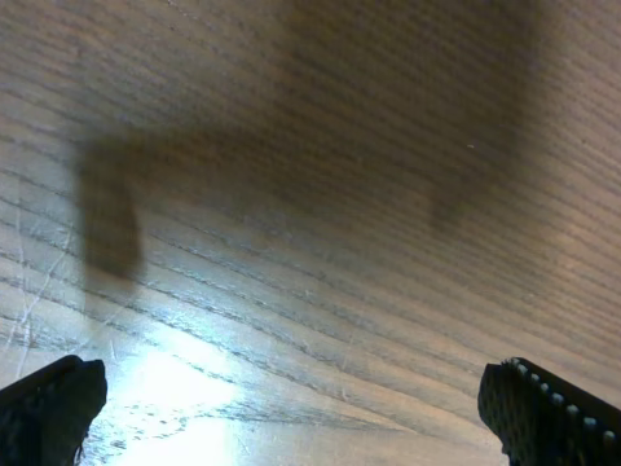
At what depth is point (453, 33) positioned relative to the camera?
12.2 cm

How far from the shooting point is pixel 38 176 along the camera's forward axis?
10.7 cm

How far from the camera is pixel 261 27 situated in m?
0.111

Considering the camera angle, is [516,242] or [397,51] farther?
[516,242]

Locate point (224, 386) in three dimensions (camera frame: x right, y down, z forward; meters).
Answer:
(-0.027, 0.049, 0.132)

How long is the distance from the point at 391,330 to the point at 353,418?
3.4 cm

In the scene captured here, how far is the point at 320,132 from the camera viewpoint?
0.121m

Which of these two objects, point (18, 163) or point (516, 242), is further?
point (516, 242)

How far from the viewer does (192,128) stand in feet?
0.370

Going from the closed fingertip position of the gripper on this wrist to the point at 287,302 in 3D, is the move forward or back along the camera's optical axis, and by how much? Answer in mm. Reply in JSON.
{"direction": "forward", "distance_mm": 35}

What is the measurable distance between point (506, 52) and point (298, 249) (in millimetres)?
86

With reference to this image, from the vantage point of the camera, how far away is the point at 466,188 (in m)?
0.135

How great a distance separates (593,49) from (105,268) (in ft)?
0.530

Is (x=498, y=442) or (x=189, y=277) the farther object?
(x=498, y=442)

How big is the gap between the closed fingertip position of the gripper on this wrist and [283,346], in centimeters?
3.9

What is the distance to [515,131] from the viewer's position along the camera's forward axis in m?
0.134

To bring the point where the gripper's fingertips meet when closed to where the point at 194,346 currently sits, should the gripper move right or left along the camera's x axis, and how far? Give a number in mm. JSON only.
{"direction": "left", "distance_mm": 31}

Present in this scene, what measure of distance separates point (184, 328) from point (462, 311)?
0.092m

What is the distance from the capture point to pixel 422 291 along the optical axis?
0.140 metres

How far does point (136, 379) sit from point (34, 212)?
0.186 feet

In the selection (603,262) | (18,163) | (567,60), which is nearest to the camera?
(18,163)

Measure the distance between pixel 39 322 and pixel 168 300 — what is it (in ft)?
0.119

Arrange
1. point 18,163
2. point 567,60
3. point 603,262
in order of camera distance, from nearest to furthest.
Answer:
point 18,163, point 567,60, point 603,262

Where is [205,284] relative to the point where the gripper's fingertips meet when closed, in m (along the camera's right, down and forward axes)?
(-0.027, -0.019, 0.028)

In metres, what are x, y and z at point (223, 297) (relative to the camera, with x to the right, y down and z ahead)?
(-0.026, 0.019, 0.126)

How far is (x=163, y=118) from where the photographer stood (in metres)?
0.111

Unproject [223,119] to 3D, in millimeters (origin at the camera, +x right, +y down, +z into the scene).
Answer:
(-24, -31, 114)
